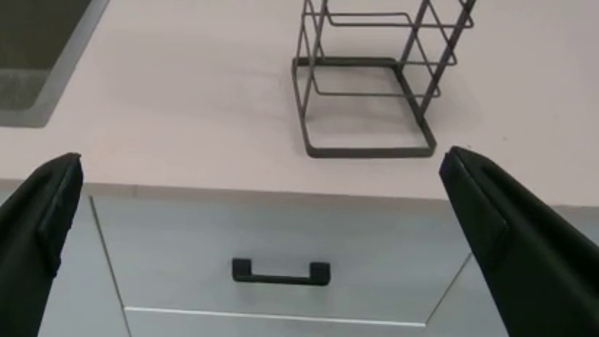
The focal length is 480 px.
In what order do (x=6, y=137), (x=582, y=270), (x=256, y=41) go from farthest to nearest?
(x=256, y=41)
(x=6, y=137)
(x=582, y=270)

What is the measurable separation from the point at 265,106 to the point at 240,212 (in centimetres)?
11.3

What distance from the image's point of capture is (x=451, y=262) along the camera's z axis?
0.500 m

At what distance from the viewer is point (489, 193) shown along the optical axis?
0.380ft

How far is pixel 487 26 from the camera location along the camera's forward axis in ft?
2.189

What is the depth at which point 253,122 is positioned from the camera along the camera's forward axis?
455mm

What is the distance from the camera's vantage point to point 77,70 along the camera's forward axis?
0.489 metres

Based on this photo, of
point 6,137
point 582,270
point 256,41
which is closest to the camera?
point 582,270

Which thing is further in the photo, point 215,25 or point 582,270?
point 215,25

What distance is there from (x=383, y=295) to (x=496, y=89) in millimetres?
253

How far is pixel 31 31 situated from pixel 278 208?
0.560 meters

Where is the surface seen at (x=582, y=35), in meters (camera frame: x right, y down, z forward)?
(0.355, -0.168, 0.676)

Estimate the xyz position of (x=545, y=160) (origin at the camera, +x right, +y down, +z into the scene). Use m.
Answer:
(0.219, -0.006, 0.466)

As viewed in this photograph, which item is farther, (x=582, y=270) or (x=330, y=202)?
(x=330, y=202)

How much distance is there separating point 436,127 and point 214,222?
23.2cm

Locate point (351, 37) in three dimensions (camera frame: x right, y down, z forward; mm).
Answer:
(60, -159, 607)

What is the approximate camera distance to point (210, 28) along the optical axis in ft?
1.909

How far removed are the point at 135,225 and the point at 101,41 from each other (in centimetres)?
24.0

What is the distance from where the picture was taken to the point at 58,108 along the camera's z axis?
17.28 inches

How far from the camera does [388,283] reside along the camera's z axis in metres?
0.522

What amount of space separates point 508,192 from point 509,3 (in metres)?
0.705

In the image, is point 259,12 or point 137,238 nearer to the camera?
point 137,238

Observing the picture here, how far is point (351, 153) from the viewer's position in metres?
0.431
